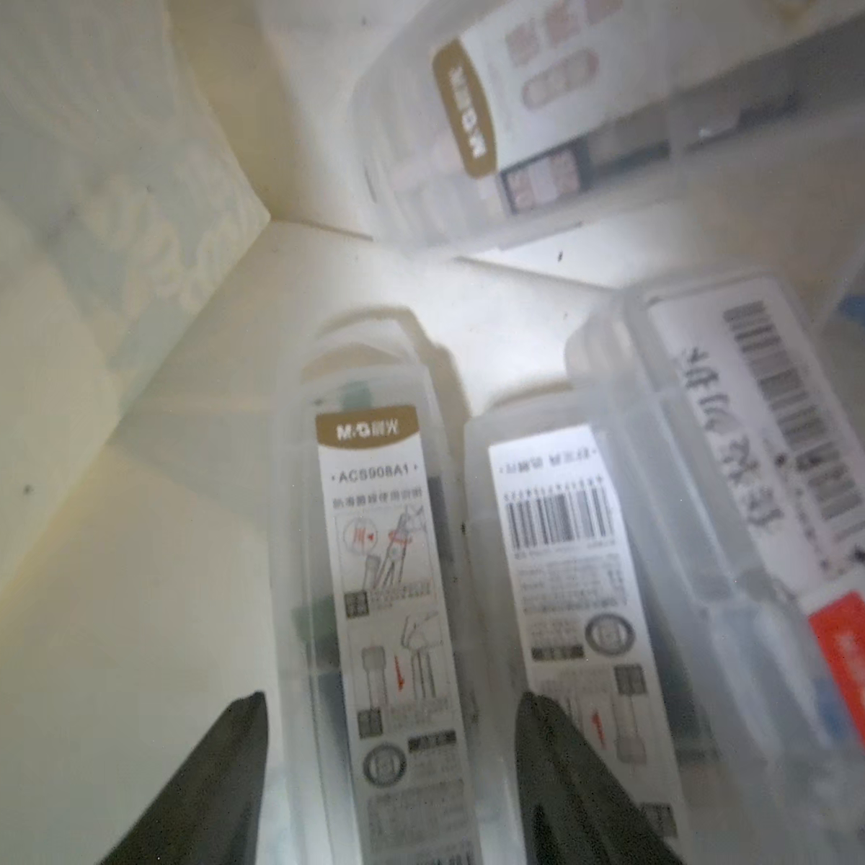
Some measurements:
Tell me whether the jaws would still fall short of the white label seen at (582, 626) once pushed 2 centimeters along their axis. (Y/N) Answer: N
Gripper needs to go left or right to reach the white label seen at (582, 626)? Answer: right
